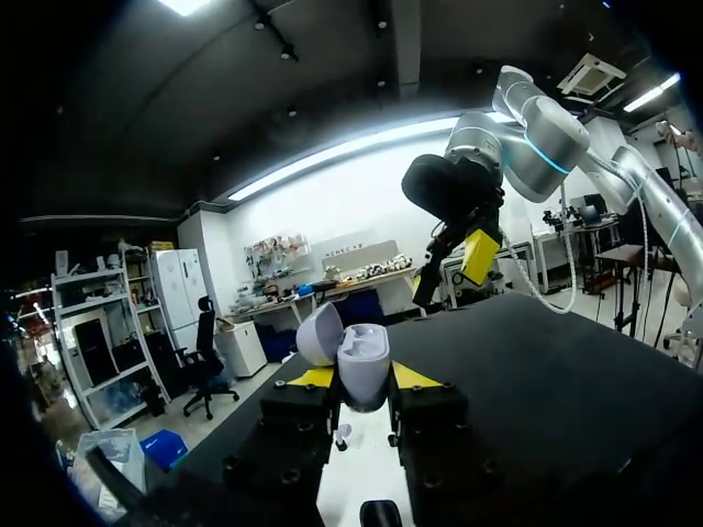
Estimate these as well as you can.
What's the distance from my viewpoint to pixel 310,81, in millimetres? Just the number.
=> 2020
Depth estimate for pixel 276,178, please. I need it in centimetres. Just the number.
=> 288.5
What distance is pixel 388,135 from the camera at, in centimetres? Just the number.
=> 255.7
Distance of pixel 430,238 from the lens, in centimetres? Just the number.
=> 296.7
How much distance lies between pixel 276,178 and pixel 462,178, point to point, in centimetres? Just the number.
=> 326.1
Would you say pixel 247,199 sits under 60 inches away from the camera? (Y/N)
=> N.
